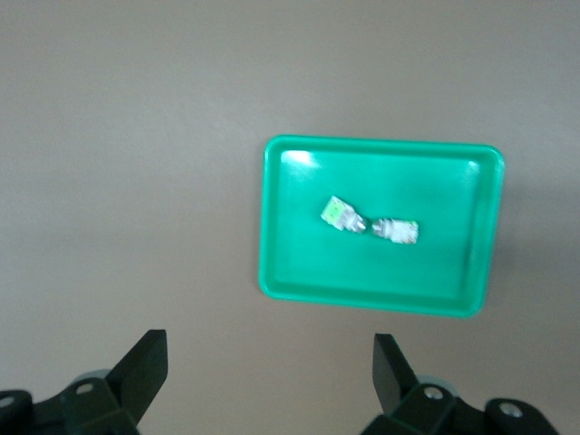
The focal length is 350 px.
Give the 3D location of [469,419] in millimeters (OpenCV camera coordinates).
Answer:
(51, 57, 101)

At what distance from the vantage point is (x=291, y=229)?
1.824 ft

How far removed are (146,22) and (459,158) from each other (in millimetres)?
512

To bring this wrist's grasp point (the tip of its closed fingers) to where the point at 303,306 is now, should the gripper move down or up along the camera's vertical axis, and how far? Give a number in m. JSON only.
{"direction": "down", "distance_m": 0.078}

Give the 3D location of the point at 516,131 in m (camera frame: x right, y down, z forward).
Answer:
(0.317, -0.127, 0.495)

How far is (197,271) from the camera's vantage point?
588mm

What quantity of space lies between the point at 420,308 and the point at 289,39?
1.460 ft

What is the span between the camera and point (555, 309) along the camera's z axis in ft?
1.73

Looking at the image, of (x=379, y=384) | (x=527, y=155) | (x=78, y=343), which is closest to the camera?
(x=379, y=384)

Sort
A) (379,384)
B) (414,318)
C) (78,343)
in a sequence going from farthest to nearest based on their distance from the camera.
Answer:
(78,343)
(414,318)
(379,384)

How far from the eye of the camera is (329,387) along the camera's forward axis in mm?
594

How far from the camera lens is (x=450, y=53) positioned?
48.8cm

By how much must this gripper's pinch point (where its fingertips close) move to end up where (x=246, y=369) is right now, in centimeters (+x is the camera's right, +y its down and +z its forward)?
(-6.9, 19.4, 44.2)

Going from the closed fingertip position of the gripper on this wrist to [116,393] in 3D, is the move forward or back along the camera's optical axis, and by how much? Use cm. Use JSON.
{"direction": "back", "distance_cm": 5.3}

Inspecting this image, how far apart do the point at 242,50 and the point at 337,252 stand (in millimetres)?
339

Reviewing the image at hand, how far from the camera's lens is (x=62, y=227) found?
60.5 centimetres

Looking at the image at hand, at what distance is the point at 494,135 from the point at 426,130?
9.5cm

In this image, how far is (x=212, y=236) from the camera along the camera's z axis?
1.885 feet

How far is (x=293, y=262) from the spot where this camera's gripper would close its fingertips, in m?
0.40

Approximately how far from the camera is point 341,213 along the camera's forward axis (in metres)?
0.52

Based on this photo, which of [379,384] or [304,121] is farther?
[304,121]

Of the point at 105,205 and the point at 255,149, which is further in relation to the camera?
the point at 105,205

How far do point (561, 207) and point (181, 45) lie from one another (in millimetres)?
611

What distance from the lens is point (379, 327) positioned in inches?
22.29

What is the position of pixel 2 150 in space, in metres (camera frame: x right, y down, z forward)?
(-0.496, -0.120, 0.595)

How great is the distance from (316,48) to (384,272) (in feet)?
1.15
